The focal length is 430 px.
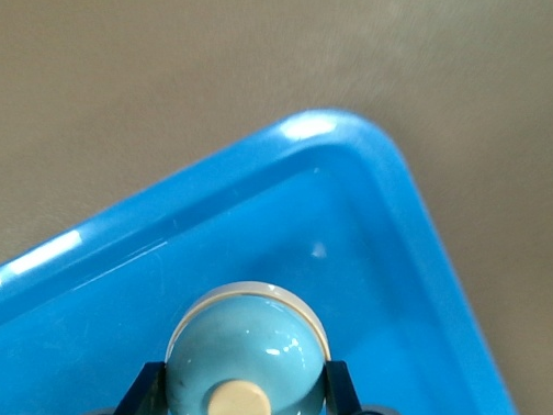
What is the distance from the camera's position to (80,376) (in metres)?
0.20

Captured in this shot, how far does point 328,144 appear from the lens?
17.0 centimetres

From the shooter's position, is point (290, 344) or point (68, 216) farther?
point (68, 216)

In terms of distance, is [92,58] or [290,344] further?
[92,58]

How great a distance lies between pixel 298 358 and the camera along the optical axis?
0.14 m

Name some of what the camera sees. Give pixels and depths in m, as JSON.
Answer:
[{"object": "bell", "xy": [245, 373], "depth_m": 0.131}]

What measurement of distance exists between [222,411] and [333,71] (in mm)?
150

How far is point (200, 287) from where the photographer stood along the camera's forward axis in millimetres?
202

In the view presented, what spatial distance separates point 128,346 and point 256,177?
106mm

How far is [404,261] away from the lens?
0.18 meters

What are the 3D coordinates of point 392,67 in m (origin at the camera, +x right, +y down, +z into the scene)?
(0.054, -0.065, 0.199)

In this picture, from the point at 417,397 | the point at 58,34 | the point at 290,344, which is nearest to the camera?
the point at 290,344

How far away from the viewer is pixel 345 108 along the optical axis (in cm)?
20.0

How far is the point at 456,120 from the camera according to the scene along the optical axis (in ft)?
0.67

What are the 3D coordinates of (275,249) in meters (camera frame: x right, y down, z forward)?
(0.000, 0.020, 0.202)

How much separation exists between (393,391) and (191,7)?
20.8 centimetres

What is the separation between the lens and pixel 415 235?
175 millimetres

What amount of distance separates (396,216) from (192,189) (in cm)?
8.3
